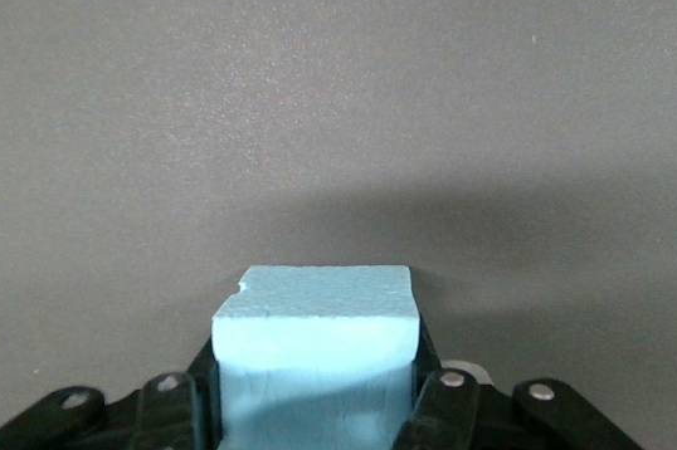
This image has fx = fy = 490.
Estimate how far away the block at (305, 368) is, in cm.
12.9
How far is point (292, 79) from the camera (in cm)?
17.8
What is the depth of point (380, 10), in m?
0.177
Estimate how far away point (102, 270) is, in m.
0.182
